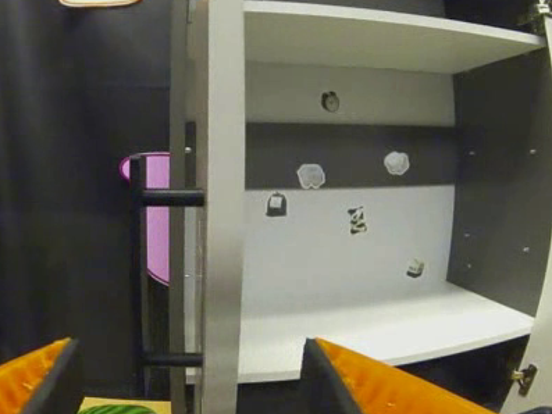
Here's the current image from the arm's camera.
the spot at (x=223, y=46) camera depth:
6.6 inches
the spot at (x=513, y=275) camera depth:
24.4 inches
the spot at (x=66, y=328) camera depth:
32.8 inches
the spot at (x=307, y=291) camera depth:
29.9 inches
